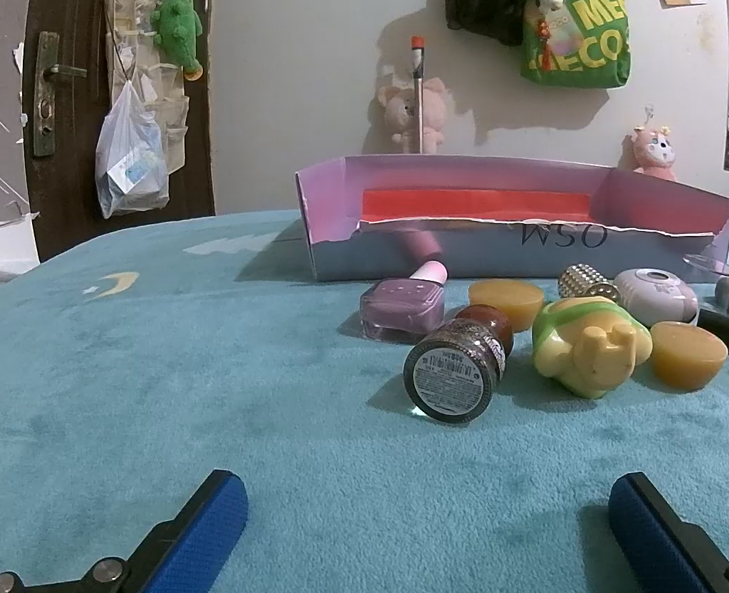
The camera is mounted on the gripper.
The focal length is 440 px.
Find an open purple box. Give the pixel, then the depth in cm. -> 501,254, 26.0 centimetres
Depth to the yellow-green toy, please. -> Roughly 13.2 centimetres
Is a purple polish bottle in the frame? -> Yes
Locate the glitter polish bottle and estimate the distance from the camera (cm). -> 455,364, 13.5 centimetres
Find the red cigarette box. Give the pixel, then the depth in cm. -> Not in the image
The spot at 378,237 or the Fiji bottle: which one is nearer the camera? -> Not in this picture
